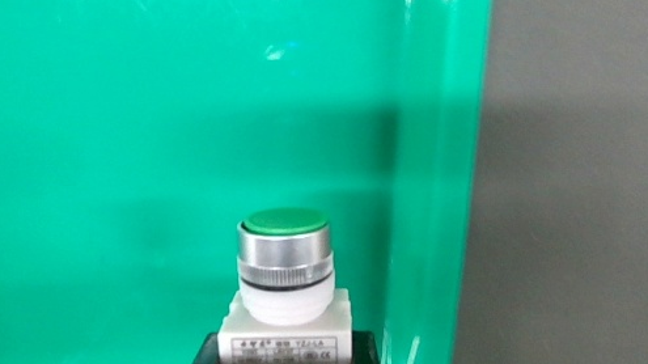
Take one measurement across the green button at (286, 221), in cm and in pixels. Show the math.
Actual span ≈ 2.4 cm
Edges: (244, 221), (327, 221)
Apparent span = 327 − 244 = 83 px
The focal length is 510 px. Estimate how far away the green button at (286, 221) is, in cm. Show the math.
Depth = focal length × actual span / apparent span = 510 × 2.4 / 83 = 14.7 cm
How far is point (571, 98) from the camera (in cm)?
21.3
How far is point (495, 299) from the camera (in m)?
0.24
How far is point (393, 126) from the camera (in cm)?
21.4
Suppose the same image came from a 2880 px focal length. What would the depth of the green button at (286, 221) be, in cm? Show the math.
Depth = focal length × actual span / apparent span = 2880 × 2.4 / 83 = 83.3 cm
